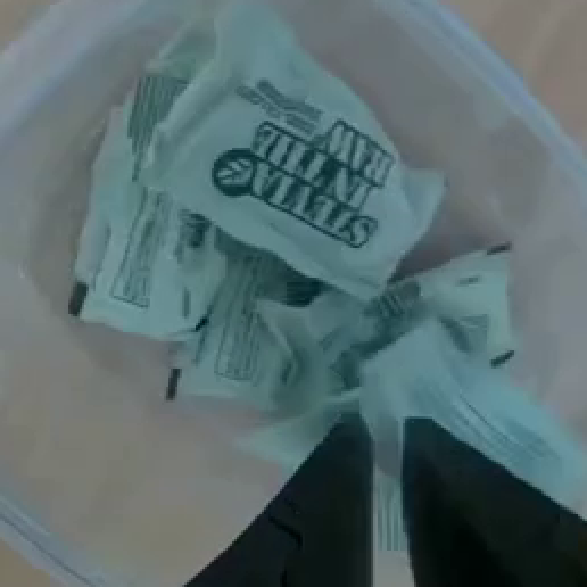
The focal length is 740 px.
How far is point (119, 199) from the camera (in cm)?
12.7
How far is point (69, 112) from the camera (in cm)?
12.4
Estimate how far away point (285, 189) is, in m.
0.120
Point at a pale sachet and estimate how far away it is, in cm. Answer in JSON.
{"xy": [271, 158], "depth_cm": 11.8}
